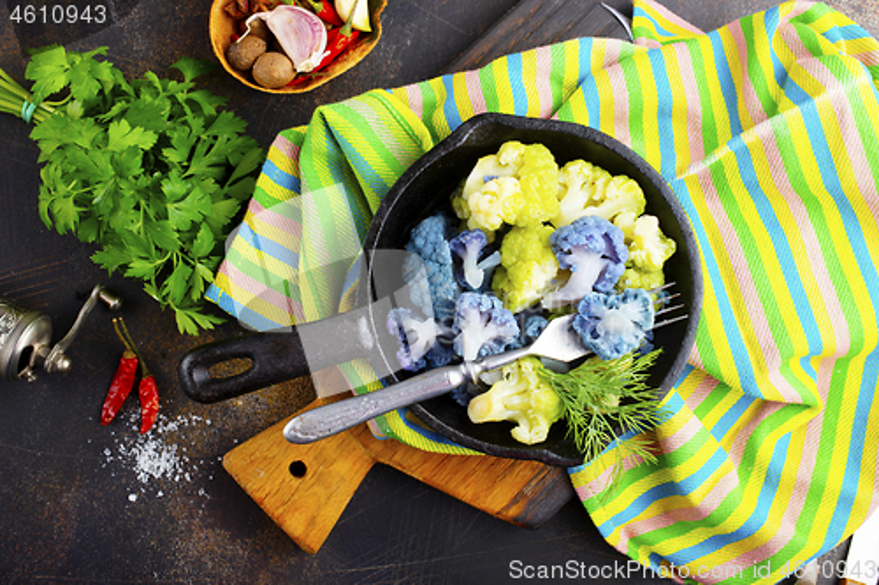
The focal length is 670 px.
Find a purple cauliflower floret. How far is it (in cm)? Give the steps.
Position in the image: (431, 264)
Endpoints: (431, 315), (435, 215)
Span in pixels = √((435 − 431)² + (315 − 215)²) = 100 px
Physical span ≈ 4.7 cm
Distance = focal length × physical span / span in pixels = 670 × 4.7 / 100 = 31.5 cm
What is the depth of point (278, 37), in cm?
38.2
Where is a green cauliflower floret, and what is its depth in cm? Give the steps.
Position in the image: (508, 188)
Endpoints: (457, 215), (556, 164)
Span in pixels = √((556 − 457)² + (215 − 164)²) = 111 px
Physical span ≈ 5.1 cm
Distance = focal length × physical span / span in pixels = 670 × 5.1 / 111 = 30.8 cm
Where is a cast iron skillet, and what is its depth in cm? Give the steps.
Position in the image: (387, 287)
Endpoints: (183, 389), (675, 199)
Span in pixels = √((675 − 183)² + (389 − 199)²) = 527 px
Physical span ≈ 24.3 cm
Distance = focal length × physical span / span in pixels = 670 × 24.3 / 527 = 30.9 cm
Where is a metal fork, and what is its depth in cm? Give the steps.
Position in the image: (445, 382)
Endpoints: (283, 434), (681, 304)
Span in pixels = √((681 − 283)² + (434 − 304)²) = 419 px
Physical span ≈ 17.8 cm
Distance = focal length × physical span / span in pixels = 670 × 17.8 / 419 = 28.5 cm
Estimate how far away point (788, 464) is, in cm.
38.8
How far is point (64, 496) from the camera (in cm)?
42.6
